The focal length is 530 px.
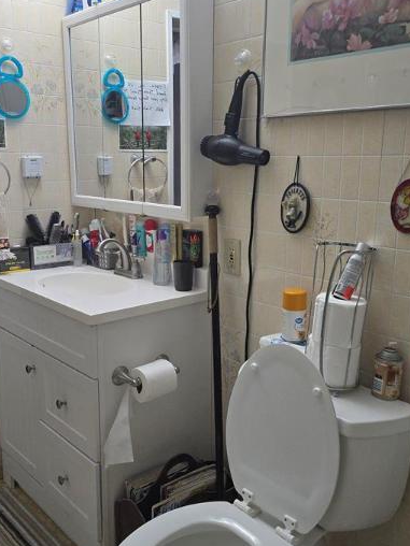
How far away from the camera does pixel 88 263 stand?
7.35 ft

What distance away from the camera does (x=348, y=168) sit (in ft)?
4.52

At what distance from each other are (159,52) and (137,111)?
24 centimetres

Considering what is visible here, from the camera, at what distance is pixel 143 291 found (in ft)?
5.93

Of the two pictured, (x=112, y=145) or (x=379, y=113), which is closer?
(x=379, y=113)

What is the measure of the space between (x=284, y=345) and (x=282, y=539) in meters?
0.45

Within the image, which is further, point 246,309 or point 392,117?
point 246,309

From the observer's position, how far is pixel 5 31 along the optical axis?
1.98m

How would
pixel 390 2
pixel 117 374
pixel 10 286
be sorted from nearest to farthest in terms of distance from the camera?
pixel 390 2 → pixel 117 374 → pixel 10 286

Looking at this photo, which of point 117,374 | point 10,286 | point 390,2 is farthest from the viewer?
point 10,286

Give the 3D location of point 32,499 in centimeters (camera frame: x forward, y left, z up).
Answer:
(207, 67, -88)

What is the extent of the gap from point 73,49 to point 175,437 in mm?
1549

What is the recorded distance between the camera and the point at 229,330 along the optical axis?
181cm

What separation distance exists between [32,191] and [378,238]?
4.68 ft

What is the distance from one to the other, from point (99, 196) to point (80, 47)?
1.94 ft

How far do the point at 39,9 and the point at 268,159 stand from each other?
3.92 ft

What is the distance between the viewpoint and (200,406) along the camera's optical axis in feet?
6.11

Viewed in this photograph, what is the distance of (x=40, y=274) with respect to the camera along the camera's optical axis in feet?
6.76

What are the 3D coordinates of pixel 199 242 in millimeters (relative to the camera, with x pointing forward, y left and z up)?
(1832, 19, 106)

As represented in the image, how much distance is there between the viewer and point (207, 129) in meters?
1.72

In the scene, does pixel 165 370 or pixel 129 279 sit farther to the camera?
pixel 129 279

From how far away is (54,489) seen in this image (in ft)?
6.08

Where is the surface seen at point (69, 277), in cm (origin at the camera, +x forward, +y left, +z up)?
(210, 54, -2)
